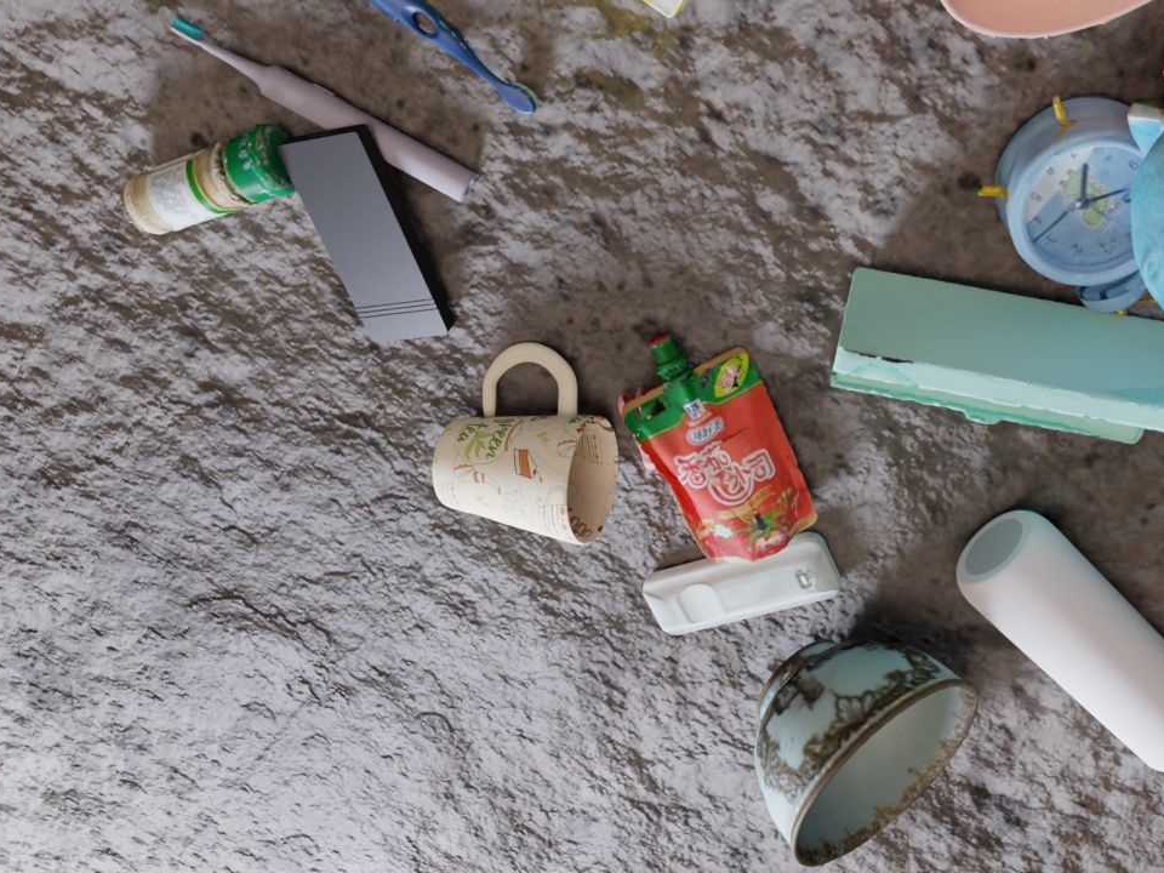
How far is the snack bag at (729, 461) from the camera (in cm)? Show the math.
Edges: (657, 334), (770, 556)
Real size parallel to the image plane ≈ 15.4 cm
Apparent size = √((770 - 657)² + (556 - 334)²) = 249 px
Focal length ≈ 1110 px
Depth = focal length × real size / apparent size = 1110 × 15.4 / 249 = 68.7 cm
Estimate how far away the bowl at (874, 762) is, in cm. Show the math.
Edges: (821, 641), (821, 865)
Real size parallel to the image plane ≈ 14.7 cm
Apparent size = 865 - 641 = 224 px
Depth = focal length × real size / apparent size = 1110 × 14.7 / 224 = 72.8 cm
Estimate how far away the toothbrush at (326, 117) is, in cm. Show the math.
Edges: (171, 25), (470, 188)
Real size parallel to the image plane ≈ 19.6 cm
Apparent size = √((470 - 171)² + (188 - 25)²) = 341 px
Depth = focal length × real size / apparent size = 1110 × 19.6 / 341 = 63.8 cm
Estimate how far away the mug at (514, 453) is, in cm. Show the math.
Edges: (526, 342), (526, 531)
Real size parallel to the image plane ≈ 11.9 cm
Apparent size = 531 - 342 = 189 px
Depth = focal length × real size / apparent size = 1110 × 11.9 / 189 = 69.9 cm
